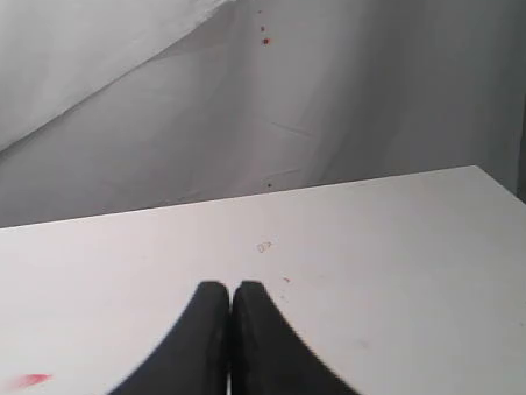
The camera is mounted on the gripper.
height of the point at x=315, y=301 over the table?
It's 0.0 cm up.
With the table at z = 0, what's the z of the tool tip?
I'd estimate 20.8 cm.
